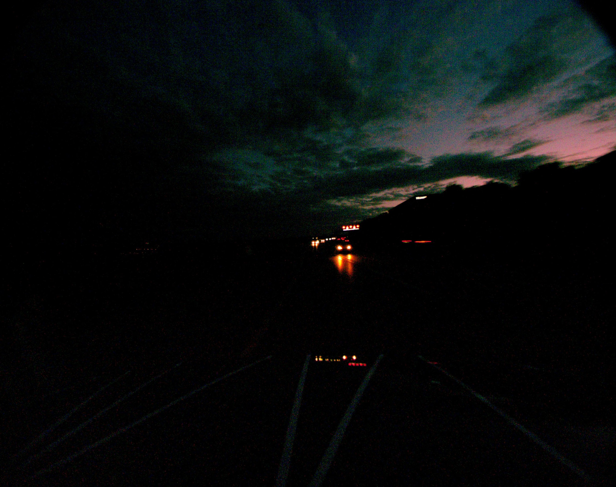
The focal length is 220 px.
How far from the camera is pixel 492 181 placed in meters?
47.3

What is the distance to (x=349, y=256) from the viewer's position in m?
22.9

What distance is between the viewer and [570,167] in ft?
105

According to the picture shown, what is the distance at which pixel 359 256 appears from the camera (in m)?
23.2

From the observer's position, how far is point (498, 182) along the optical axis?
154ft

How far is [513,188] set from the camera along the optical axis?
44439 millimetres

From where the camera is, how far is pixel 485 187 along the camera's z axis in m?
47.9

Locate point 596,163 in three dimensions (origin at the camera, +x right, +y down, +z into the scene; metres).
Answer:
(36.74, -10.52, 27.65)

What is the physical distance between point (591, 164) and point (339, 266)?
147ft

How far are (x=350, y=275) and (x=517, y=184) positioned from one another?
48.3m

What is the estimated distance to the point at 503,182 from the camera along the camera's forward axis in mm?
45450

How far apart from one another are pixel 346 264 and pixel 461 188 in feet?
188

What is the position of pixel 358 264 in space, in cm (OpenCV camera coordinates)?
(353, 131, 1561)

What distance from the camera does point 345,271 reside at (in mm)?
12109

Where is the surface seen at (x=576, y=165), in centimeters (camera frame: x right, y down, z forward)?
(3932, -1174, 3177)
